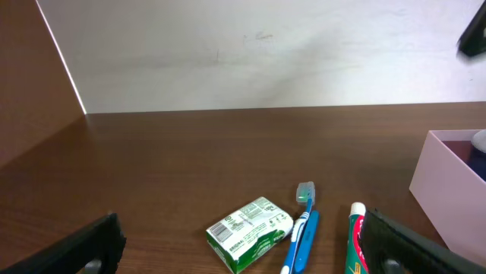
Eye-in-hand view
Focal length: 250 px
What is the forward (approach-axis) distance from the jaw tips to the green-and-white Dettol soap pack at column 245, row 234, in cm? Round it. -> 11 cm more.
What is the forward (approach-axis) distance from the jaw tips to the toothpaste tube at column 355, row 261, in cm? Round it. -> 9 cm more.
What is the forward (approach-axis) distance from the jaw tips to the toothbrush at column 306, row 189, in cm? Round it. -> 20 cm more.
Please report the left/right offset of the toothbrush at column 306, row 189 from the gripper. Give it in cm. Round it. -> Roughly 8 cm to the right.
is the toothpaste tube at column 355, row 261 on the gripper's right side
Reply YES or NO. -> YES
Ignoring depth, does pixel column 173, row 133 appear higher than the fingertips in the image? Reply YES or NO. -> YES.
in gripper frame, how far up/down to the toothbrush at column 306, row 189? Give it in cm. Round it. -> In the end effector's frame, the vertical correction needed to align with the toothbrush at column 306, row 189 is 14 cm down.
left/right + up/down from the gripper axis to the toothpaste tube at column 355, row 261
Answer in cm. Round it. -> The gripper should go 11 cm to the right and 14 cm down.
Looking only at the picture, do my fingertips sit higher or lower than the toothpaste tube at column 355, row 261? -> In the picture, the fingertips appear higher than the toothpaste tube at column 355, row 261.
